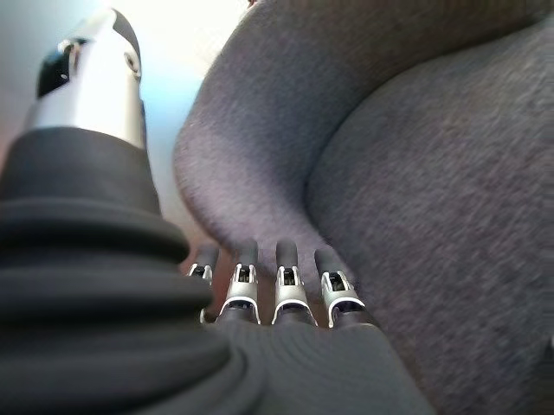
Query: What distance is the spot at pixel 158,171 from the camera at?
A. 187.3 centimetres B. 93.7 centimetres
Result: B. 93.7 centimetres
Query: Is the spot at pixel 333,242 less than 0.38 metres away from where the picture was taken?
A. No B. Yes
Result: A. No
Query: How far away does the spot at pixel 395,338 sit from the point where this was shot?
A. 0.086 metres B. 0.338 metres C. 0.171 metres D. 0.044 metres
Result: B. 0.338 metres
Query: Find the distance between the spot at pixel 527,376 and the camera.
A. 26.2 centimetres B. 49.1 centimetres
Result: A. 26.2 centimetres
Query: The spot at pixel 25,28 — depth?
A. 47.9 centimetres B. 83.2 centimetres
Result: B. 83.2 centimetres
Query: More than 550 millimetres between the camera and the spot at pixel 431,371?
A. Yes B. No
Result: B. No
